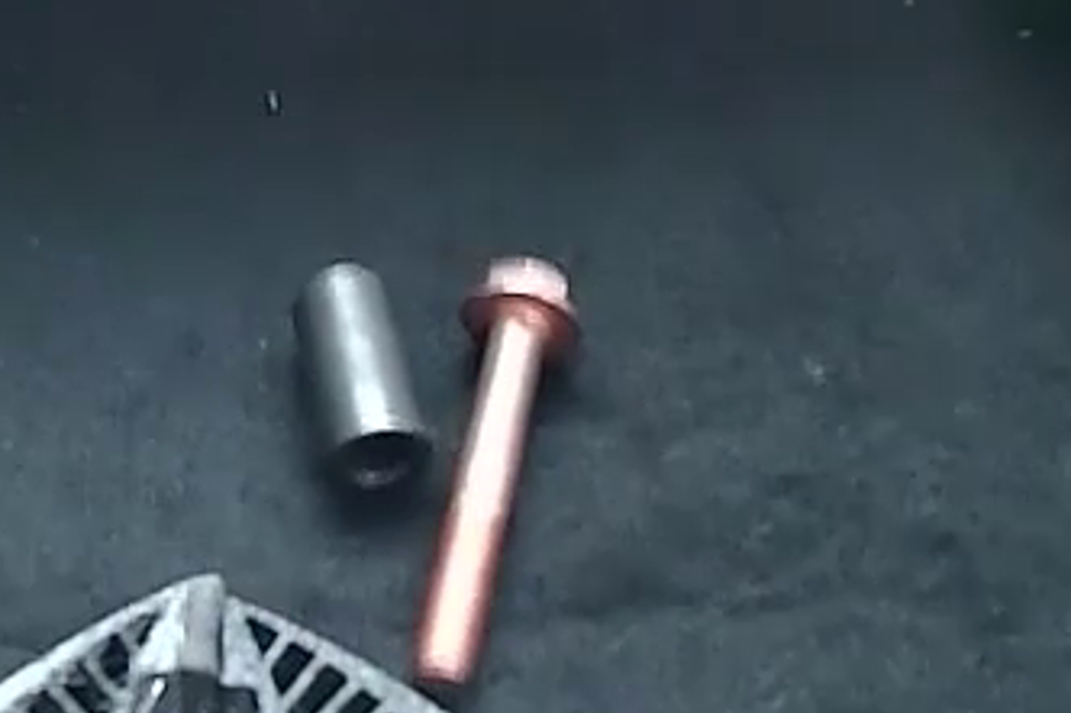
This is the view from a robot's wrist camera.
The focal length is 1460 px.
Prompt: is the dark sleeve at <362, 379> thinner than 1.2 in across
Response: Yes.

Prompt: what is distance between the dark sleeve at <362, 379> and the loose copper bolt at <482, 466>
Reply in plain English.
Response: The vector from the dark sleeve at <362, 379> to the loose copper bolt at <482, 466> has a length of 0.9 in.

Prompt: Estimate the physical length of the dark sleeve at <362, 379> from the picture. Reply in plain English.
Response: The maximum extent of the dark sleeve at <362, 379> is roughly 1.5 in.

